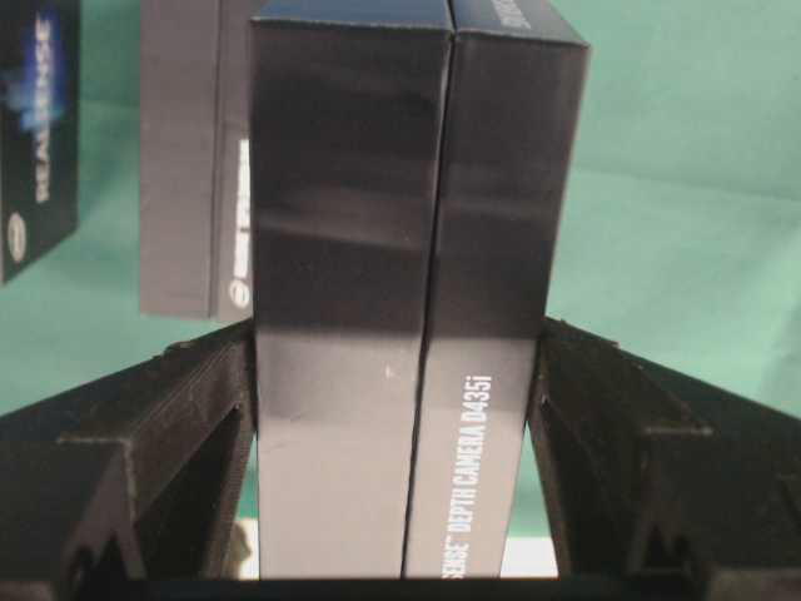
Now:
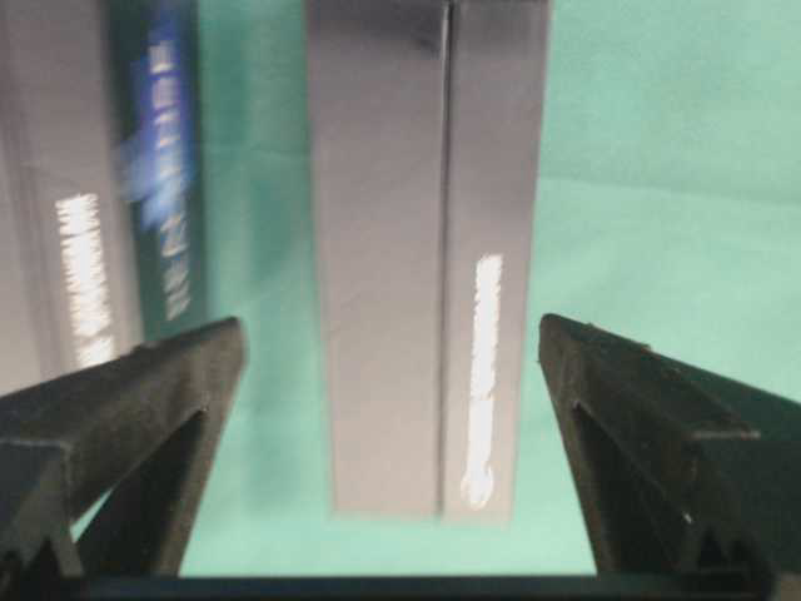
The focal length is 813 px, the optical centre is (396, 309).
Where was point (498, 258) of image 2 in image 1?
hidden
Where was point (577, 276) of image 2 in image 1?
hidden
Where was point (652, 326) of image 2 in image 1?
[588, 267]
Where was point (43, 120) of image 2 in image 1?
[235, 93]
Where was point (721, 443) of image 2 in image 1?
on the gripper
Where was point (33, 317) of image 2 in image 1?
[210, 214]
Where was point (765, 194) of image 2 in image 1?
[660, 177]
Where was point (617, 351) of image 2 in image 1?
on the gripper
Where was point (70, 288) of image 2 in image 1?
[235, 196]
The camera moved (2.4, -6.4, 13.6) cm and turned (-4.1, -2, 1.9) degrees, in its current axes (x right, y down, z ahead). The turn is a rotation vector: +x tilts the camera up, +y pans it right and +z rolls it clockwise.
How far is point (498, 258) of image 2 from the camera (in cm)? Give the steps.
Match in image 1: hidden, so can't triangulate
Estimated depth ~ 19.6 cm
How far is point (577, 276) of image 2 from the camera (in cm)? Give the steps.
Match in image 1: hidden, so can't triangulate
Estimated depth ~ 29.2 cm
